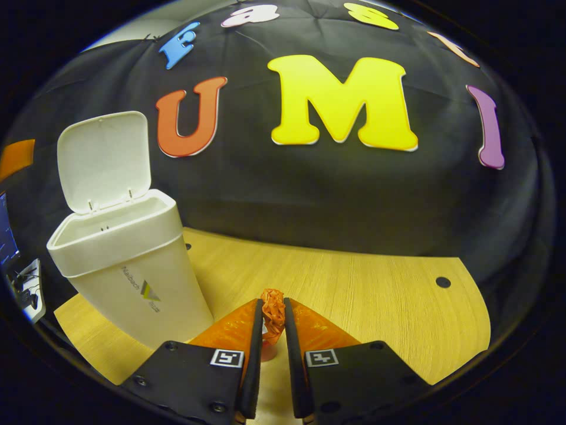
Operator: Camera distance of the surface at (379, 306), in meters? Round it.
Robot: 0.34 meters.
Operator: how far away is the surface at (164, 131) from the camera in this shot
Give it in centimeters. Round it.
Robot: 56 centimeters.
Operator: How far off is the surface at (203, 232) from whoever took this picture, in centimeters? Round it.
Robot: 70 centimeters.
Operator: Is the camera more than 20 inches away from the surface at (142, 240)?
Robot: No.
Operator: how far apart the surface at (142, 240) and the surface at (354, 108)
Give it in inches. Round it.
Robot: 20 inches.
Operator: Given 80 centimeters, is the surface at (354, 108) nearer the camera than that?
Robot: Yes.
